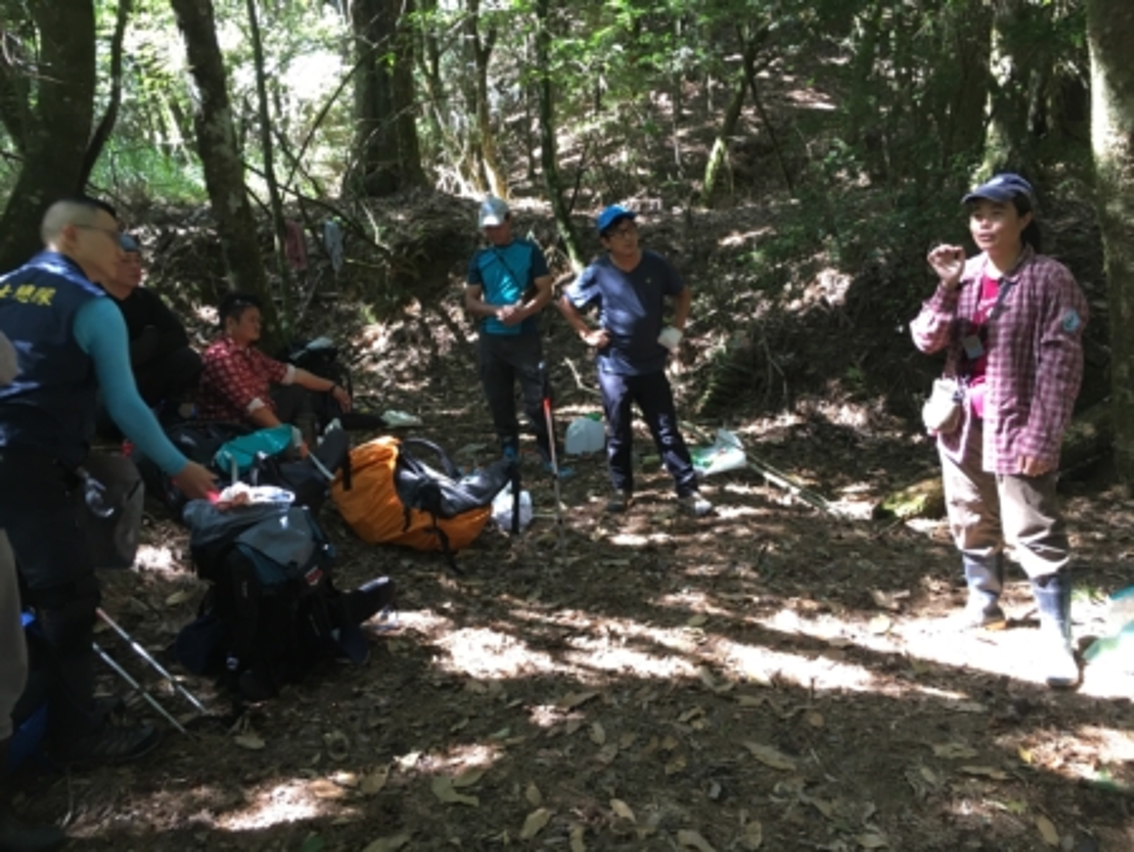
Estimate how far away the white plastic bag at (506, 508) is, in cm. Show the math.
Edge pixels: (508, 484), (508, 532)
Actual size ~ 33.7 cm
Size in the image = 532 - 484 = 48 px
Focal length ~ 830 px
Distance = focal length * actual size / size in the image = 830 * 33.7 / 48 = 582.7 cm
